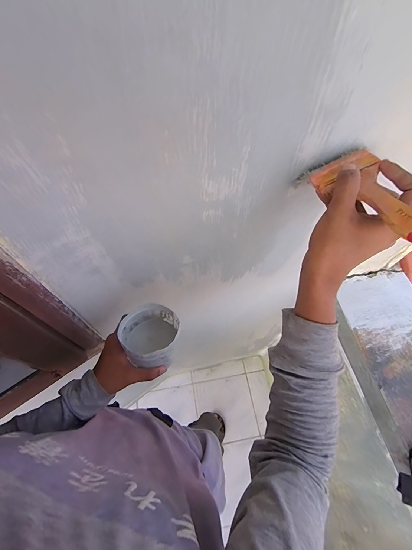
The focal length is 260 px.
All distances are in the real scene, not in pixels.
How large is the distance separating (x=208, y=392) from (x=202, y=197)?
1.286 meters

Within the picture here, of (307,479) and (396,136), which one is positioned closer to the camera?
(307,479)

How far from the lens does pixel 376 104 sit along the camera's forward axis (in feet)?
0.903

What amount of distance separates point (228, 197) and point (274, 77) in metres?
0.138

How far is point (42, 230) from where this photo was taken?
0.970 ft

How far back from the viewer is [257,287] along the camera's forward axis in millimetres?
659

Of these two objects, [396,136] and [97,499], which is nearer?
[97,499]

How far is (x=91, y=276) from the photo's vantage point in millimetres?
404

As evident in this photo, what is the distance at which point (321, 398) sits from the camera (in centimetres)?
29.0

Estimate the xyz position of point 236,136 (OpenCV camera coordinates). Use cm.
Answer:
(3.2, -14.3, 26.7)

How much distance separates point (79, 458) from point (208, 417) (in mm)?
775

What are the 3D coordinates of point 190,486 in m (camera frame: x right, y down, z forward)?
(-0.021, 0.279, 0.341)

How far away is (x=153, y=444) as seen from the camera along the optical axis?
400 mm

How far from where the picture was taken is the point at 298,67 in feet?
0.729

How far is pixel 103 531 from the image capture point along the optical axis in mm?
209

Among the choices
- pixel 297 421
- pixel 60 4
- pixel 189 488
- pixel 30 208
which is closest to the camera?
pixel 60 4

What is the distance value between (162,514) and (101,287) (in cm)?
31.6

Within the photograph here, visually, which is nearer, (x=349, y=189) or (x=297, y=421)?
(x=349, y=189)

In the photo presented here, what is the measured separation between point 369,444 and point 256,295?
516mm

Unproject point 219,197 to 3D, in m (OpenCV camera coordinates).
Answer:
(0.018, -0.102, 0.337)

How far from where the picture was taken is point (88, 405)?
0.411 meters

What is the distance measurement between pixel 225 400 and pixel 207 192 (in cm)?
130.5

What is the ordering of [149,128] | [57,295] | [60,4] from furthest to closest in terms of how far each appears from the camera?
[57,295]
[149,128]
[60,4]
